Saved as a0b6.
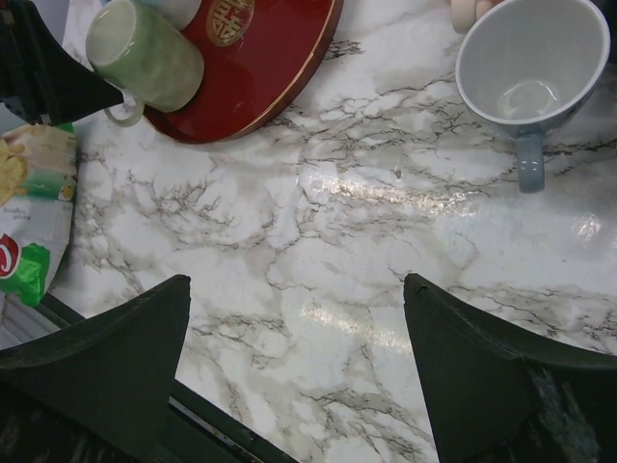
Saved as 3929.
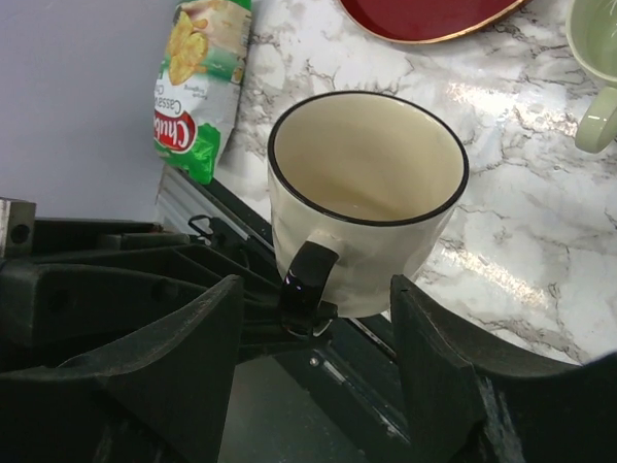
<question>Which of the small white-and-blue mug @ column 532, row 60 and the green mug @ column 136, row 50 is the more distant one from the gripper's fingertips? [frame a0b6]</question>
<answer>The green mug</answer>
